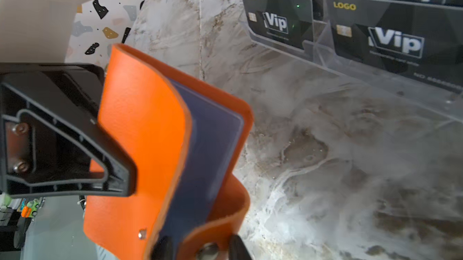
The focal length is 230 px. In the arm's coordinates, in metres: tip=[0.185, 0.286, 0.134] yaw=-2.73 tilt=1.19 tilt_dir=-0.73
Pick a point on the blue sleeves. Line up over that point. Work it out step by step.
Blue sleeves: at (207, 143)
Spot straight below the gripper: (198, 248)
Error right in the image ≈ 0.018 m
Error up in the image ≈ 0.034 m
Image right, in the arm's axes = (cos(yaw), sin(yaw)) = (cos(-2.73), sin(-2.73)) = (-0.916, -0.400)
Image up, in the arm's axes = (-sin(yaw), cos(yaw)) = (0.400, -0.916)
Move = error right × image right + error up × image up = 0.018 × (-0.916, -0.400) + 0.034 × (0.400, -0.916) = (-0.003, -0.038) m
Goal = tip + move = (0.185, 0.286) + (-0.003, -0.038) = (0.182, 0.248) m
Distance to move = √((-0.003)² + (-0.038)²) = 0.038 m
Lined up before moving (within 0.02 m)? 0.038 ≥ 0.02, so no
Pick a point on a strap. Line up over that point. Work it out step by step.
Strap: at (205, 255)
Spot straight below the gripper: (198, 248)
Error right in the image ≈ 0.001 m
Error up in the image ≈ -0.001 m
Image right, in the arm's axes = (cos(yaw), sin(yaw)) = (cos(-2.73), sin(-2.73)) = (-0.916, -0.400)
Image up, in the arm's axes = (-sin(yaw), cos(yaw)) = (0.400, -0.916)
Move = error right × image right + error up × image up = 0.001 × (-0.916, -0.400) + (-0.001) × (0.400, -0.916) = (-0.001, 0.001) m
Goal = tip + move = (0.185, 0.286) + (-0.001, 0.001) = (0.184, 0.287) m
Distance to move = √((-0.001)² + 0.001²) = 0.001 m
Lined up before moving (within 0.02 m)? 0.001 < 0.02, so yes
